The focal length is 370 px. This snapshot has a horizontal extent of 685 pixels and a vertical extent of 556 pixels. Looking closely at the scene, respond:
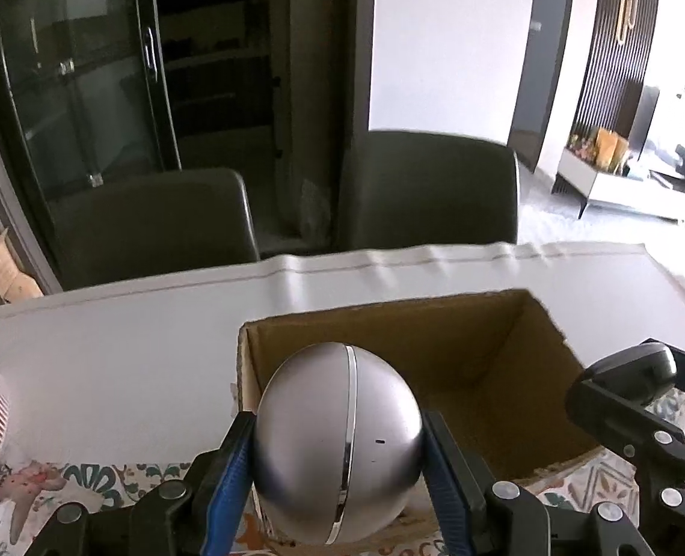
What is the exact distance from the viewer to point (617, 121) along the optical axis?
2.14 metres

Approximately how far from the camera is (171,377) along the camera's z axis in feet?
1.29

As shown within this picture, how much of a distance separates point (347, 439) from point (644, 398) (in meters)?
0.12

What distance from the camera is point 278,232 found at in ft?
6.11

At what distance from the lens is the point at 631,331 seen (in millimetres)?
465

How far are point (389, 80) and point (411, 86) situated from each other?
0.289 ft

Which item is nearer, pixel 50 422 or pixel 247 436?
pixel 247 436

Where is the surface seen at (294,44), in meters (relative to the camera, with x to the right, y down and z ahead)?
(-0.179, -0.918, 1.223)

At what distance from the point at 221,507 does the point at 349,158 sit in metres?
0.69

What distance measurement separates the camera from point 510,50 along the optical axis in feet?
3.70

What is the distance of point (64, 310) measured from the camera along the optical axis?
0.47 m

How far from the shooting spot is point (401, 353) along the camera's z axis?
30.3cm

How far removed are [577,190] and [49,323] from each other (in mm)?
2907

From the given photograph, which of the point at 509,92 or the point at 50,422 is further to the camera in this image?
the point at 509,92

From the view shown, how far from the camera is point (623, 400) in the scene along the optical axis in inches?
3.94

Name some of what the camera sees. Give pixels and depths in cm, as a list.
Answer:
- open cardboard box (534, 333): 28.1 cm

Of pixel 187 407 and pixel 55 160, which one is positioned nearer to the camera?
pixel 187 407

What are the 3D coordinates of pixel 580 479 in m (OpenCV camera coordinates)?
(0.263, 0.209, 0.297)
